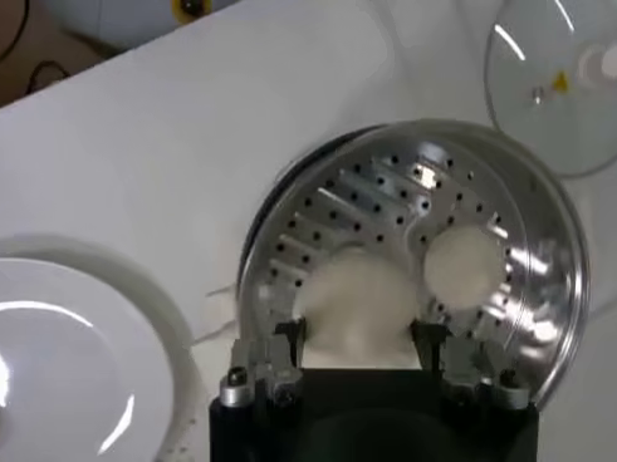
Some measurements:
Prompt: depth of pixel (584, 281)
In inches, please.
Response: 13.3

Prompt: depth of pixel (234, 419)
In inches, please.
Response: 5.4

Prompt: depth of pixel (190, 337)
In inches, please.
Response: 20.1

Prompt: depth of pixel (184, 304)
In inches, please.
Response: 19.8

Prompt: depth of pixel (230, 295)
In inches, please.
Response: 20.2

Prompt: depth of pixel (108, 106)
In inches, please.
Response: 18.0

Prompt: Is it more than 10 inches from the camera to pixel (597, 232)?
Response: Yep.

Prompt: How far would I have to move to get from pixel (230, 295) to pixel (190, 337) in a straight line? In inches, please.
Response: 2.7

